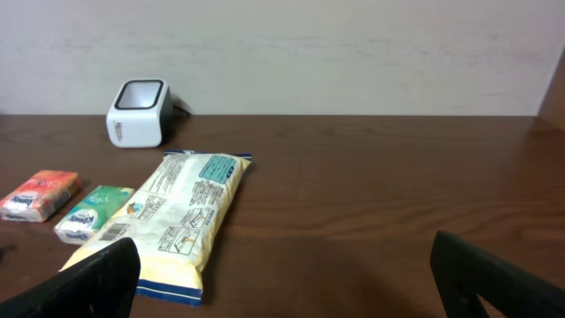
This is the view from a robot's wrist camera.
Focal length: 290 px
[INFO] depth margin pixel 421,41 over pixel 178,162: 16.0cm
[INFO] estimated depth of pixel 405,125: 56.2cm
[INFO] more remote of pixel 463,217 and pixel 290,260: Pixel 463,217
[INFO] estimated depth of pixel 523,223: 32.8cm
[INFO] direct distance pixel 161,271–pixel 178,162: 16.5cm
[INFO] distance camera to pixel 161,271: 23.9cm
